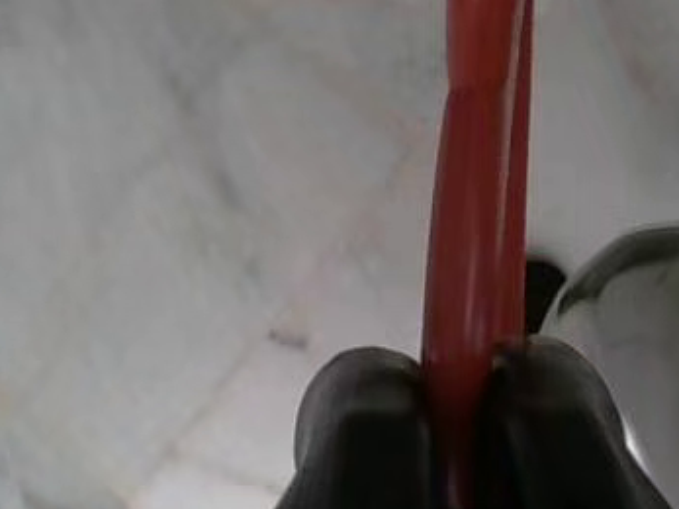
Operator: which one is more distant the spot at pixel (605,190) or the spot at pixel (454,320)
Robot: the spot at pixel (605,190)
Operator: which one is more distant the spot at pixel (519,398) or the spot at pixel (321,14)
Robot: the spot at pixel (321,14)
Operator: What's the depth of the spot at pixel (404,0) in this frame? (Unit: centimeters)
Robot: approximately 61 centimeters
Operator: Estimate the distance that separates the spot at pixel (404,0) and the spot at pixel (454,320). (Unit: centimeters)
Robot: approximately 56 centimeters
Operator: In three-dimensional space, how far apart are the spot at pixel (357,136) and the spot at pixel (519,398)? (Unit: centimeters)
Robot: approximately 56 centimeters
